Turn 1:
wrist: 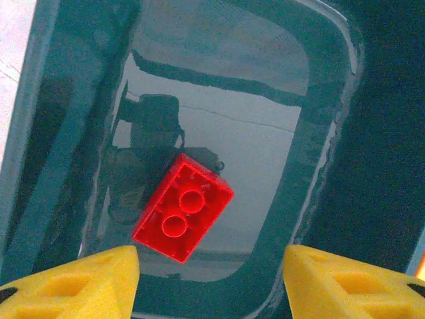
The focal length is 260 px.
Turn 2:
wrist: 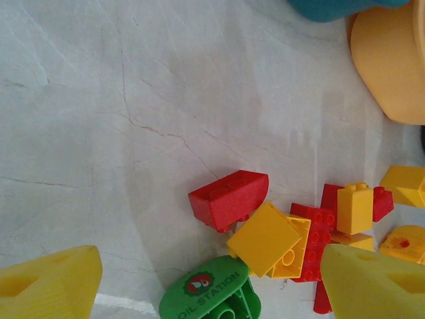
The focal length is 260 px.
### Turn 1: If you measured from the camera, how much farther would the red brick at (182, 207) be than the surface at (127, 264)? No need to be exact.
51 millimetres

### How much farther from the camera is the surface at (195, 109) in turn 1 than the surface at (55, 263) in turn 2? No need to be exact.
72 millimetres

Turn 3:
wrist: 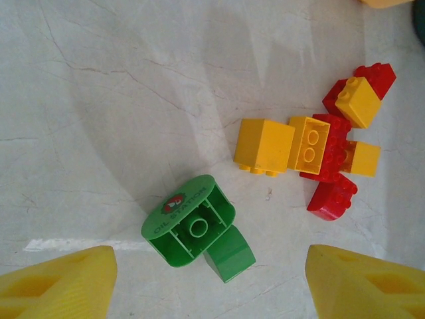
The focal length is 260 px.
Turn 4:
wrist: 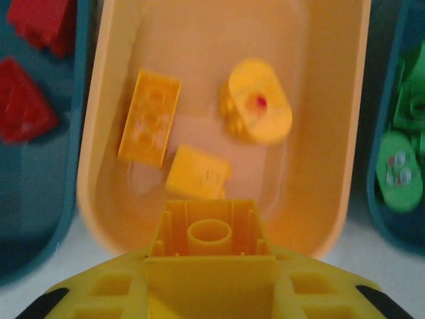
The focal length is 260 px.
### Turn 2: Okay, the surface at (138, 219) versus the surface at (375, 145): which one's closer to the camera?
the surface at (138, 219)

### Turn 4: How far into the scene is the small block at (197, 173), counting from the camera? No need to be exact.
181 millimetres

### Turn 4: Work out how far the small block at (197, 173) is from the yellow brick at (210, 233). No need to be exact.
94 millimetres

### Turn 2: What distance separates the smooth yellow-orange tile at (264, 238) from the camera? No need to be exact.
167 millimetres

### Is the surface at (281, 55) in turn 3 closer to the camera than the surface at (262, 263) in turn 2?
no

